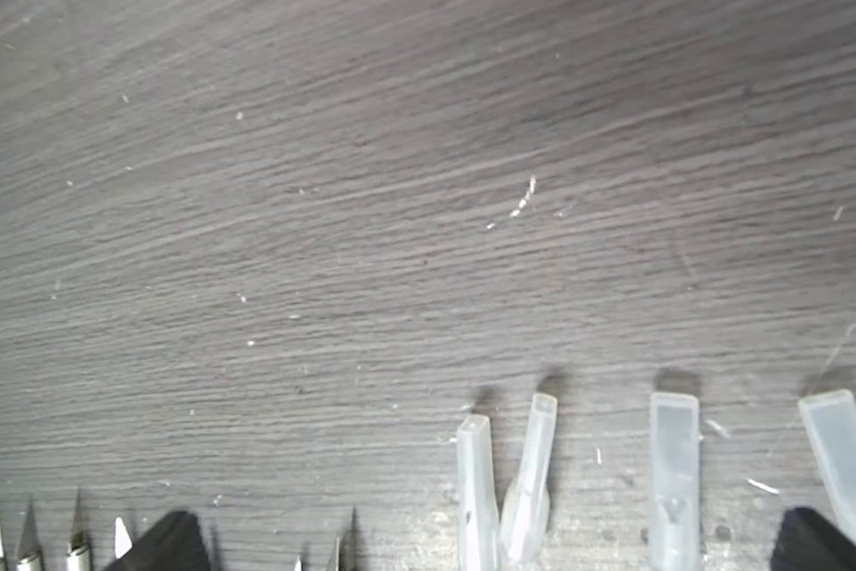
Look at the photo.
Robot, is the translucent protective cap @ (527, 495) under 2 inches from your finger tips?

No.

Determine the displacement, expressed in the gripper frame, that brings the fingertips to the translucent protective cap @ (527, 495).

Right: 0.2 inches, down: 2.2 inches, forward: 2.0 inches.

